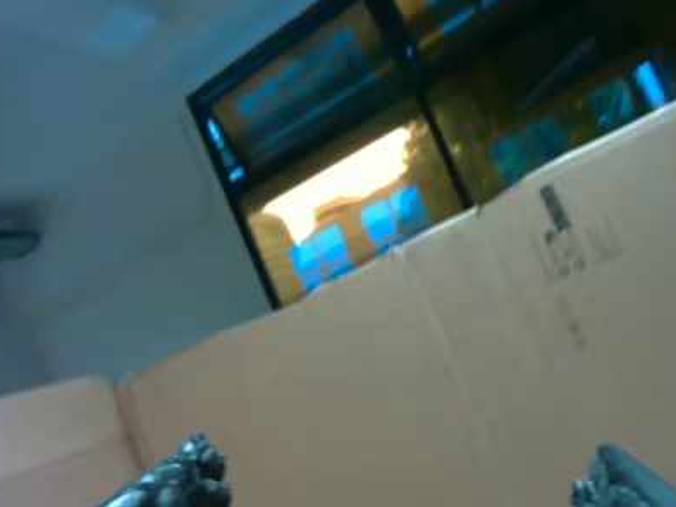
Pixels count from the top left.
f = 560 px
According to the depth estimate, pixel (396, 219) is 310.4 centimeters from the camera.
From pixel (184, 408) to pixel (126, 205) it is 288.8 centimeters.
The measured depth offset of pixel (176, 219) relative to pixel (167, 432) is 242.8 centimeters.
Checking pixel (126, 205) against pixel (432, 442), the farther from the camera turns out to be pixel (126, 205).
